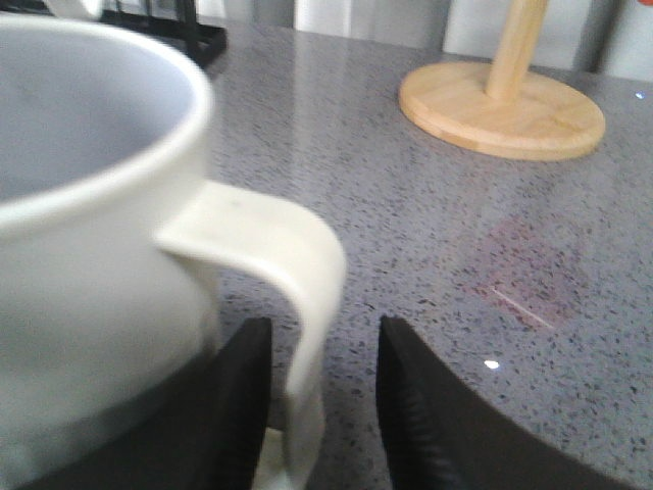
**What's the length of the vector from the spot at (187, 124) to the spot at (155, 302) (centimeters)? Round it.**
3 cm

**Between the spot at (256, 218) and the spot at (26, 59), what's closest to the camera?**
The spot at (256, 218)

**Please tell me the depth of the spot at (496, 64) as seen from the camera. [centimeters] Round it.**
32 cm

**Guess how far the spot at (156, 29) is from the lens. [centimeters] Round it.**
39 cm

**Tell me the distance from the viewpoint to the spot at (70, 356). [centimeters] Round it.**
8 cm

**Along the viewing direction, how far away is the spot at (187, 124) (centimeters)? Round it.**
8 cm

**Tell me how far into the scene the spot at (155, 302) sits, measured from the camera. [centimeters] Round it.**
8 cm

